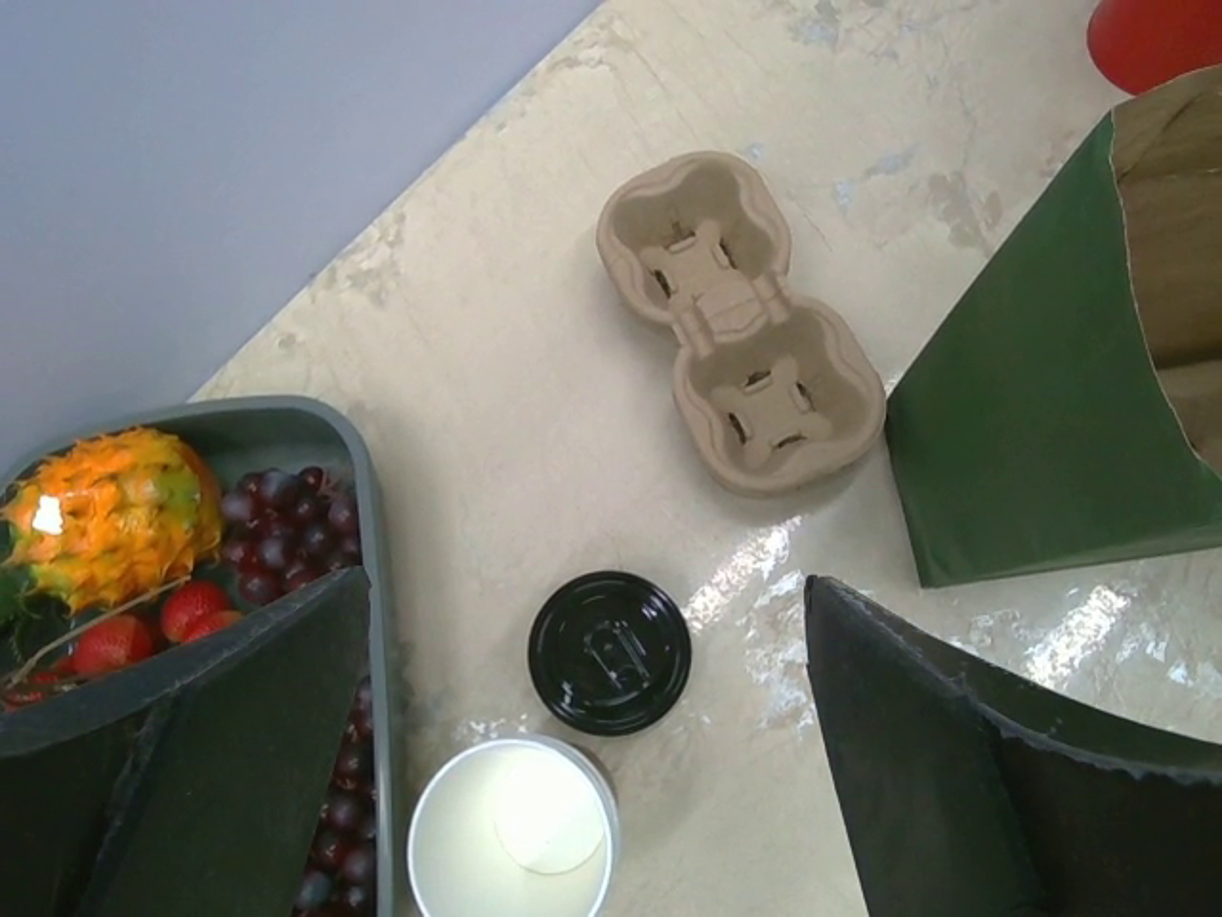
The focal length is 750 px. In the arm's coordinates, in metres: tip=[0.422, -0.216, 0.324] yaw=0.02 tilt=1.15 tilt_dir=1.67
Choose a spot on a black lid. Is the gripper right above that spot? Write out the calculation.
Black lid: pixel (608, 658)
Going straight down, the gripper lands at: (685, 655)
Error right in the picture ≈ -0.044 m
Error up in the picture ≈ -0.001 m
Picture right, in the arm's axes = (cos(yaw), sin(yaw)) = (cos(0.02), sin(0.02)) = (1.000, 0.020)
Picture up, in the arm's axes = (-sin(yaw), cos(yaw)) = (-0.020, 1.000)
Move = error right × picture right + error up × picture up = -0.044 × (1.000, 0.020) + (-0.001) × (-0.020, 1.000) = (-0.044, -0.002) m
Target = tip + move = (0.422, -0.216) + (-0.044, -0.002) = (0.378, -0.218) m
Length of the move = √((-0.044)² + (-0.002)²) = 0.044 m
Lined up (within 0.02 m)? 0.044 ≥ 0.02, so no
